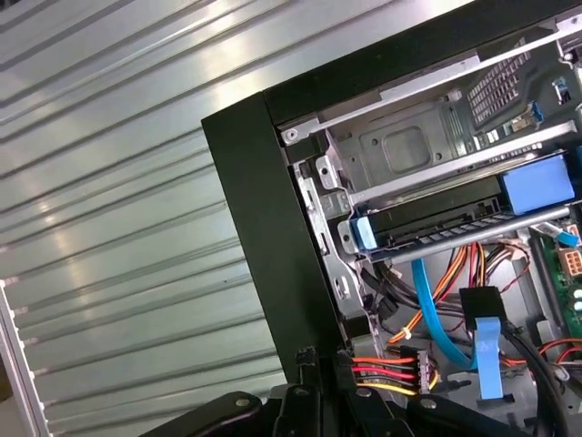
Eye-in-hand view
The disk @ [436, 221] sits 179 millimeters from the camera.
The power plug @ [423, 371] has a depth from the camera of 169 millimeters.
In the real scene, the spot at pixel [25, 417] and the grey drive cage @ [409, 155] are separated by 528 millimeters, point to point.
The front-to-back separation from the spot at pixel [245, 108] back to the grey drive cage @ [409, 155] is 146 millimeters.
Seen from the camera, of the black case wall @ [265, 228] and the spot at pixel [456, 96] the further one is the spot at pixel [456, 96].
